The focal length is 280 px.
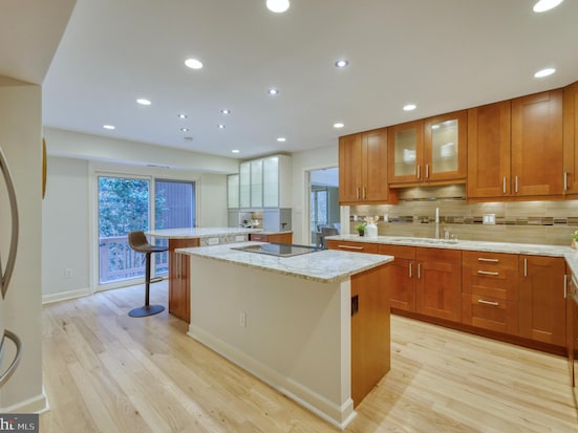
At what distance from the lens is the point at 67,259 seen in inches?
178

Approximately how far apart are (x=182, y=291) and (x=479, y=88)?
12.7 feet

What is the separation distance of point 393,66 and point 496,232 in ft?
7.62

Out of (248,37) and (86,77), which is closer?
(248,37)

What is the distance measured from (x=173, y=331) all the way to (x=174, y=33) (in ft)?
9.21

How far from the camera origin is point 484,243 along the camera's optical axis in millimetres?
3045

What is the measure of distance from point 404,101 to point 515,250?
1846mm

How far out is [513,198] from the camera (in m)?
2.81

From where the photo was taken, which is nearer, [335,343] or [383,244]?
[335,343]

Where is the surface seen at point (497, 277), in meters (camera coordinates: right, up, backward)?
(2.07, -0.60, -2.64)

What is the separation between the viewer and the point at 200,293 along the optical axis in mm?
2845

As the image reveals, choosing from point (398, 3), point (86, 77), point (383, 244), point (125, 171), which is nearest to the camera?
point (398, 3)

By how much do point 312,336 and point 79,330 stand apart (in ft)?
9.42

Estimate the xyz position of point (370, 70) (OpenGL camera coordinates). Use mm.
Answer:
(685, 1212, -2257)

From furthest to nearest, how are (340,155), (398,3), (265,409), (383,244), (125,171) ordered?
(125,171) → (340,155) → (383,244) → (265,409) → (398,3)

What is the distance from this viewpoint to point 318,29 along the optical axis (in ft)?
5.79

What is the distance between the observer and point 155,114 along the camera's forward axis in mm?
3410

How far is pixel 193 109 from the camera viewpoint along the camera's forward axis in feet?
10.6

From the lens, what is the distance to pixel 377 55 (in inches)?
79.8

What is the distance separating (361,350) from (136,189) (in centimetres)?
505

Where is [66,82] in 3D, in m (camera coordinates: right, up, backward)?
(-1.99, 1.21, -2.59)

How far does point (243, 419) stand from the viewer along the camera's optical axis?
5.79 ft

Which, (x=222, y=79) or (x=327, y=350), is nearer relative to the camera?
(x=327, y=350)
